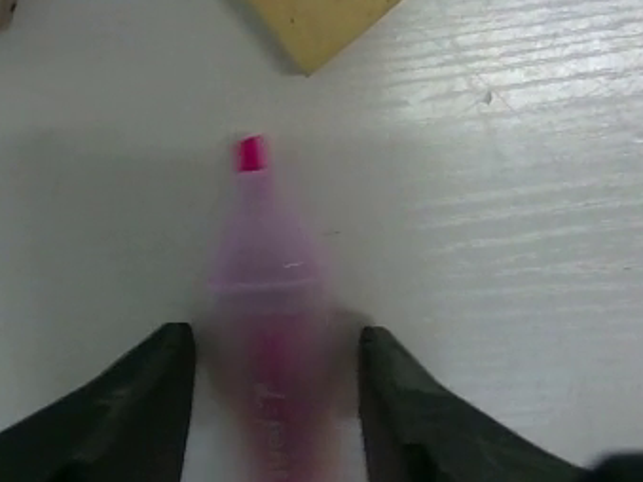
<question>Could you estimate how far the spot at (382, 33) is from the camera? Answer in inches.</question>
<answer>5.4 in.</answer>
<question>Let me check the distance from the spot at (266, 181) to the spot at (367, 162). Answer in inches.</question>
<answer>0.8 in.</answer>
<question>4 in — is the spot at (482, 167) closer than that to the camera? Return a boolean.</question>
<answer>False</answer>
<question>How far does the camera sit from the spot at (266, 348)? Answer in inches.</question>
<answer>6.0 in.</answer>
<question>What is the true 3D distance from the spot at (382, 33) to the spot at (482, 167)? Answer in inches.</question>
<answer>1.2 in.</answer>
